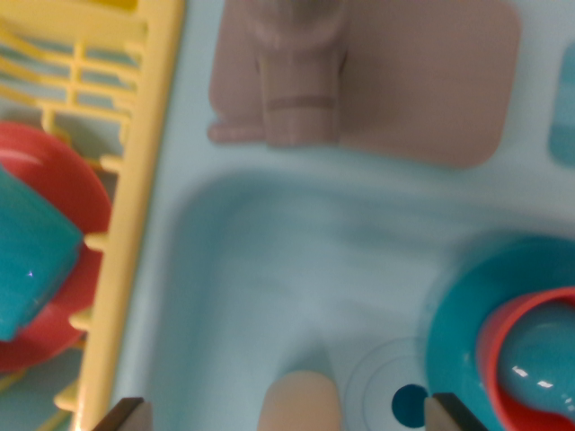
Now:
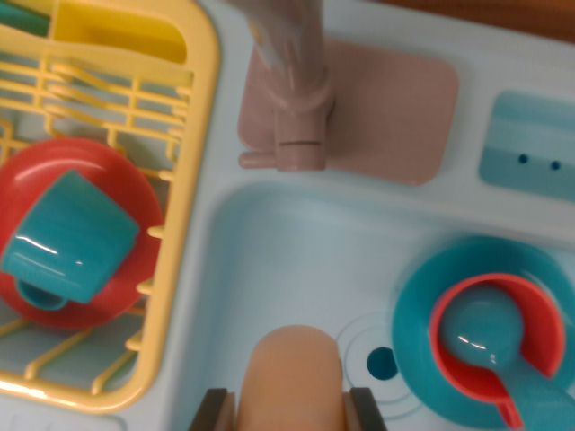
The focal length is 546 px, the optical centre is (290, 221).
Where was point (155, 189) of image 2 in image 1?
[106, 184]
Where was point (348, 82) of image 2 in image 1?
[366, 19]
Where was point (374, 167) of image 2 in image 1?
[406, 143]
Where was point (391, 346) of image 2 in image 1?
[424, 382]
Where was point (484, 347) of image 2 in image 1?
[551, 385]
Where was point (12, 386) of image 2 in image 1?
out of view
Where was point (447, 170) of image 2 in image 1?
[508, 145]
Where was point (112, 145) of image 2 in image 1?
[49, 129]
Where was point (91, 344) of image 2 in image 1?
[29, 393]
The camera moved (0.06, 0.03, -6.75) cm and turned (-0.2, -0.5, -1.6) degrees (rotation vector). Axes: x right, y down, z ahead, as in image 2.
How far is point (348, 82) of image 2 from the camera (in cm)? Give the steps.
Same point in image 1: (366, 19)
Lens distortion: small
With the camera's turn undone = (366, 19) rotated by (0.2, 0.5, 1.6) degrees = (377, 19)
Shift in y = 19 - 82 = -63 px
Pixels from centre = 19 - 221 = -202 px
Depth = (focal length * move down - pixels from centre * move ahead) / shift = (546 * 0.03 - (-202) * (-6.75)) / (-63) = (16.38 - 1363.5) / (-63) = -1347.12 / (-63) = 21.4 cm
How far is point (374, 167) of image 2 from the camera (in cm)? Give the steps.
Same point in image 1: (406, 143)
Lens distortion: small
With the camera's turn undone = (406, 143) rotated by (0.2, 0.5, 1.6) degrees = (413, 144)
Shift in x = 413 - 374 = 39 px
Pixels from centre = 413 - 290 = 123 px
Depth = (focal length * move right - pixels from centre * move ahead) / shift = (546 * 0.06 - 123 * (-6.75)) / 39 = (32.76 - (-830.25)) / 39 = 863.01 / 39 = 22.1 cm
